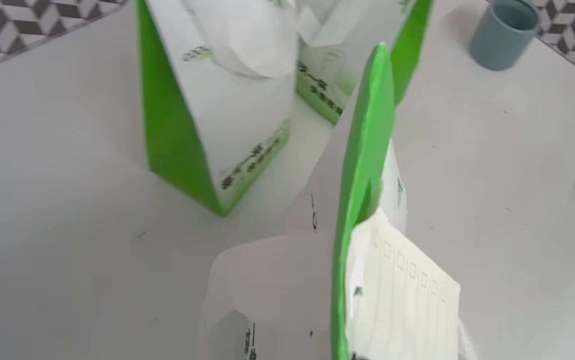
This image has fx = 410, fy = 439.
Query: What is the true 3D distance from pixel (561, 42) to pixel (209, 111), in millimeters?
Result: Looks like 633 millimeters.
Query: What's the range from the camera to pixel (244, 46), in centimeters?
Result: Approximately 30 centimeters.
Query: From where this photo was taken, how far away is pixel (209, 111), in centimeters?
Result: Roughly 32 centimeters from the viewpoint.
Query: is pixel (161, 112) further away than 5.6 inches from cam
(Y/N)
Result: Y
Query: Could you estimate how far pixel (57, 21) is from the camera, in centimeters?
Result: Somewhere near 55 centimeters.
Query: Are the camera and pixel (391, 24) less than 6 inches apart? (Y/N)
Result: N
